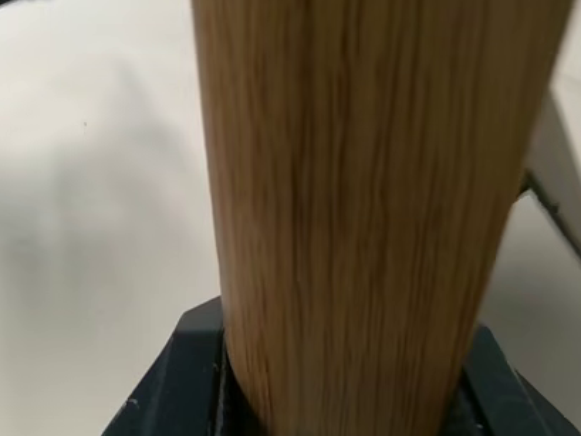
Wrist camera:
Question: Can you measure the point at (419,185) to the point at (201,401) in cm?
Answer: About 3.3 cm, straight-line.

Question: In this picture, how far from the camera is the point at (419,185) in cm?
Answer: Somewhere near 5.3 cm.

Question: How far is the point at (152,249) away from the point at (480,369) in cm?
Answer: That's roughly 16.1 cm.

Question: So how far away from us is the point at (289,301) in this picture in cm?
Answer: 5.8 cm or so.

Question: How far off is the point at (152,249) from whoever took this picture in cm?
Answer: It's 21.0 cm away.

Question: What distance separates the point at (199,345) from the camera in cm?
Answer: Around 6.9 cm.

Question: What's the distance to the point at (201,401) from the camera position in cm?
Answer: That's 6.1 cm.

